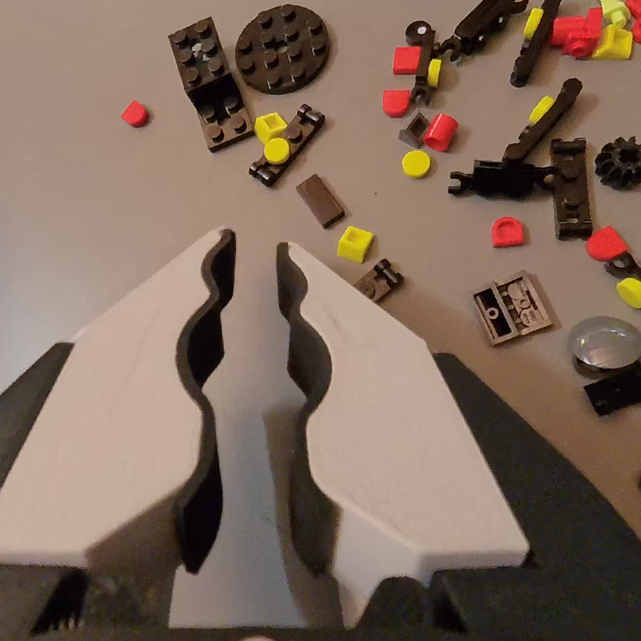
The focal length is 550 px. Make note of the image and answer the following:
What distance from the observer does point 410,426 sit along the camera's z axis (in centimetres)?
8.3

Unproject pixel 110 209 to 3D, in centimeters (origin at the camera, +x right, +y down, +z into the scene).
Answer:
(-7.3, -3.9, 18.0)

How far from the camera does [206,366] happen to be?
9.7 centimetres

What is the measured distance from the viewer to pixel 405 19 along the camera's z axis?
17.8cm

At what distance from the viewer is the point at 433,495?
74 mm

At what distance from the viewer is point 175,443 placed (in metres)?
0.08

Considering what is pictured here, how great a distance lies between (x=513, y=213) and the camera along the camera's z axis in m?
0.16

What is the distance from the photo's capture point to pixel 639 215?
0.512 feet

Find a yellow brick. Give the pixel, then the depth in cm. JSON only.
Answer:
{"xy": [354, 245], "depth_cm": 16.1}

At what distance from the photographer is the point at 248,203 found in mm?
173
